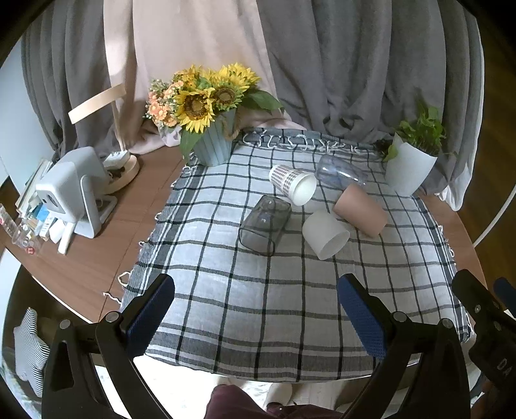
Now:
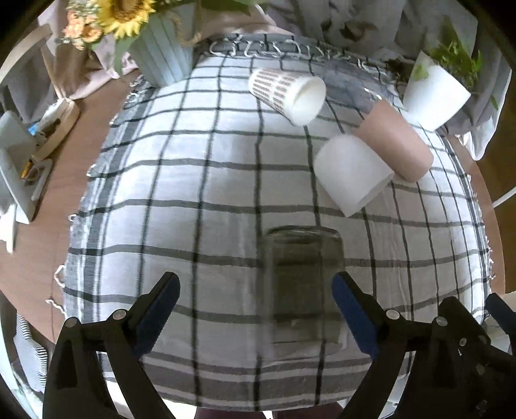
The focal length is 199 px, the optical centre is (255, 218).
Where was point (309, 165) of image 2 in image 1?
[301, 230]
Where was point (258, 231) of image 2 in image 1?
[268, 265]
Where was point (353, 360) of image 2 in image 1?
[324, 347]
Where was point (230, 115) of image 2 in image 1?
[256, 196]
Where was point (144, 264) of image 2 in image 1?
[198, 277]
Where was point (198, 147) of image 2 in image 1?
[236, 215]
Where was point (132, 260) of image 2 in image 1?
[190, 274]
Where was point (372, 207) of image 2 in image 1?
[340, 255]
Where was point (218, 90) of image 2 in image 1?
[249, 177]
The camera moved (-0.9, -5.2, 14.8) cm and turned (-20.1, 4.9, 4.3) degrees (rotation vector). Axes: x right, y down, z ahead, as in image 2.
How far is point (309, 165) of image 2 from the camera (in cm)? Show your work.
In image 1: (301, 230)
Lens distortion: small
Without the rotation = (301, 230) rotated by (20.1, -4.9, -4.3) degrees = (283, 156)
Shift in x = 283 − 309 = -26 px
Pixels from centre = 283 − 255 = 28 px
Depth = (focal length × move right − pixels from centre × move ahead) / shift = (199 × (-0.9) − 28 × 14.8) / (-26) = (-179.1 − 414.4) / (-26) = -593.5 / (-26) = 22.8 cm
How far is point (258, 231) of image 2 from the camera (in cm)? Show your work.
In image 1: (268, 265)
Lens distortion: small
Without the rotation = (268, 265) rotated by (20.1, -4.9, -4.3) degrees = (252, 194)
Shift in y = 194 − 231 = -37 px
Pixels from centre = 194 − 218 = -24 px
Depth = (focal length × move down − pixels from centre × move ahead) / shift = (199 × (-5.2) − (-24) × 14.8) / (-37) = (-1034.8 − (-355.2)) / (-37) = -679.6 / (-37) = 18.4 cm
